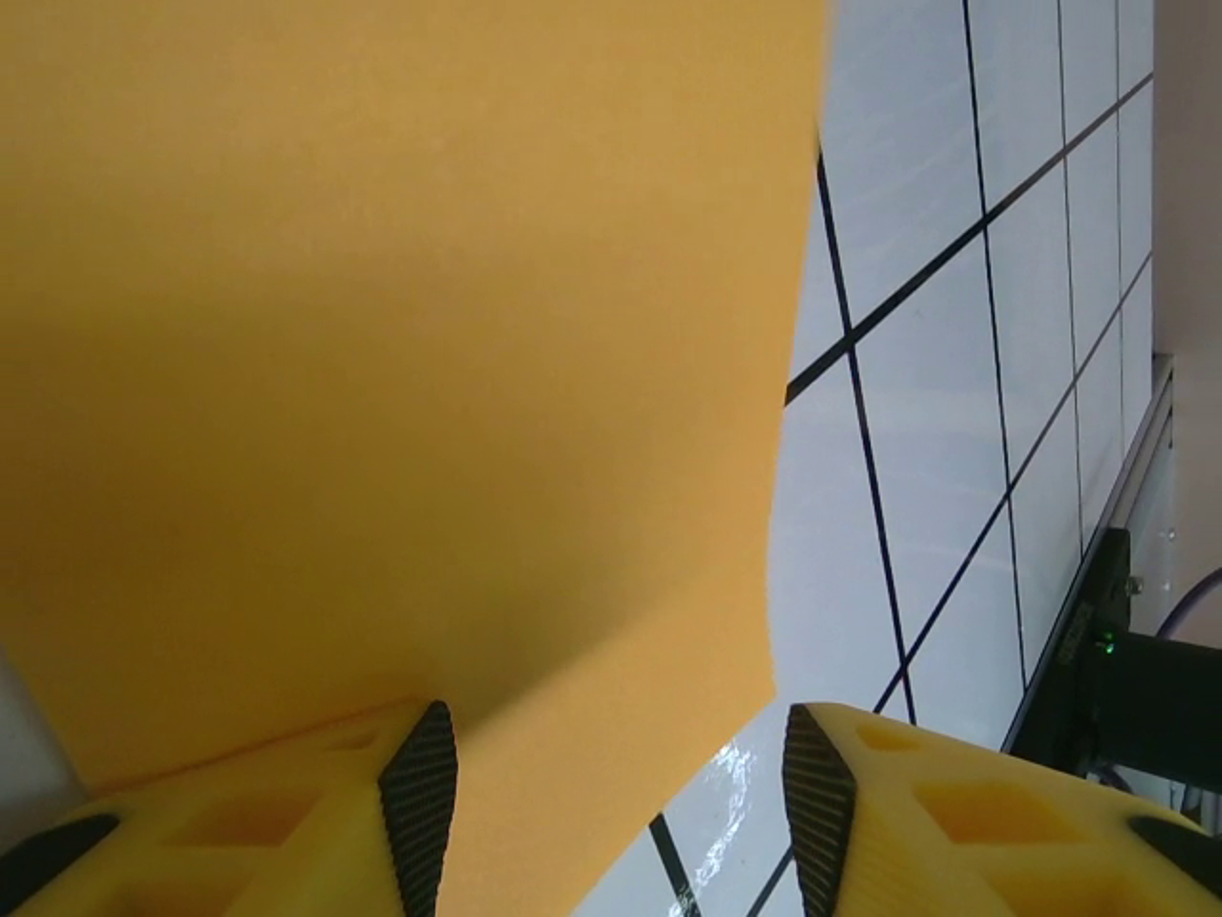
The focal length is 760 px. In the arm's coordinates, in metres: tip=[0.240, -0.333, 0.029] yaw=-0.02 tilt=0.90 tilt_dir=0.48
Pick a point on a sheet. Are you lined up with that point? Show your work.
Sheet: pixel (384, 383)
Going straight down, the gripper lands at: (514, 697)
Error right in the image ≈ -0.021 m
Error up in the image ≈ 0.044 m
Image right, in the arm's axes = (cos(yaw), sin(yaw)) = (cos(-0.02), sin(-0.02)) = (1.000, -0.020)
Image up, in the arm's axes = (-sin(yaw), cos(yaw)) = (0.020, 1.000)
Move = error right × image right + error up × image up = -0.021 × (1.000, -0.020) + 0.044 × (0.020, 1.000) = (-0.020, 0.044) m
Goal = tip + move = (0.240, -0.333) + (-0.020, 0.044) = (0.220, -0.289) m
Distance to move = √((-0.020)² + 0.044²) = 0.048 m
Lined up (within 0.02 m)? 0.048 ≥ 0.02, so no
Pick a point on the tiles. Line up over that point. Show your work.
Tiles: pixel (955, 383)
Going straight down, the gripper lands at: (514, 697)
Error right in the image ≈ 0.173 m
Error up in the image ≈ 0.048 m
Image right, in the arm's axes = (cos(yaw), sin(yaw)) = (cos(-0.02), sin(-0.02)) = (1.000, -0.020)
Image up, in the arm's axes = (-sin(yaw), cos(yaw)) = (0.020, 1.000)
Move = error right × image right + error up × image up = 0.173 × (1.000, -0.020) + 0.048 × (0.020, 1.000) = (0.174, 0.045) m
Goal = tip + move = (0.240, -0.333) + (0.174, 0.045) = (0.414, -0.288) m
Distance to move = √(0.174² + 0.045²) = 0.180 m
Lined up already (within 0.02 m)? 0.180 ≥ 0.02, so no
